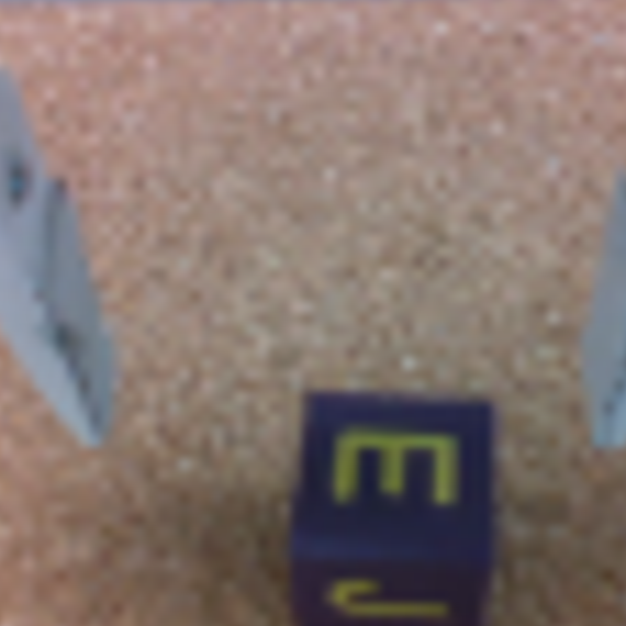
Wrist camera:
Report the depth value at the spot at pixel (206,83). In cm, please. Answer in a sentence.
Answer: The camera sees the spot at pixel (206,83) at a depth of 33.0 centimeters.
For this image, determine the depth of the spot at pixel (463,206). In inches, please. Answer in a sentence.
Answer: The spot at pixel (463,206) sits 11.9 inches from the camera.
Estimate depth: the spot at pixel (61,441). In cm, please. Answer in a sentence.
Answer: The camera is separated from the spot at pixel (61,441) by 25.9 centimeters.
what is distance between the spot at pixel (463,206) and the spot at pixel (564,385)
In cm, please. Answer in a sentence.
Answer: The segment joining the spot at pixel (463,206) and the spot at pixel (564,385) has a length of 5.9 centimeters.
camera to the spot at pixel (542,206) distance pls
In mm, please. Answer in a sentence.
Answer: Looking through the camera, the spot at pixel (542,206) is about 301 millimeters away.
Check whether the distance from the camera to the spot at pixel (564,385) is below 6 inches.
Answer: no
